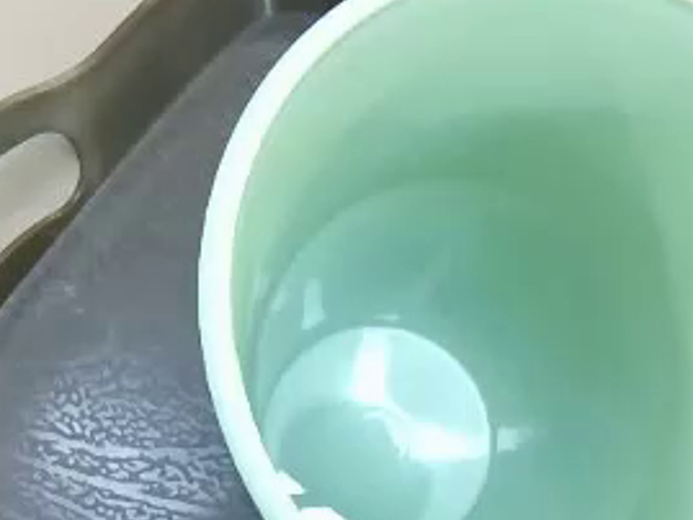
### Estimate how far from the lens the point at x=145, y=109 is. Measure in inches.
About 10.5 inches

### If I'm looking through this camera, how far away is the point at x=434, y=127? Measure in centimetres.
About 14.2 centimetres

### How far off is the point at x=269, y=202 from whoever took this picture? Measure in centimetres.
About 11.9 centimetres

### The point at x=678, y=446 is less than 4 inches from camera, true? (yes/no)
No

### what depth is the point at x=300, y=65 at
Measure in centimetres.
About 10.0 centimetres

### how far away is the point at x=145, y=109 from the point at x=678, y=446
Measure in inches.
About 7.1 inches

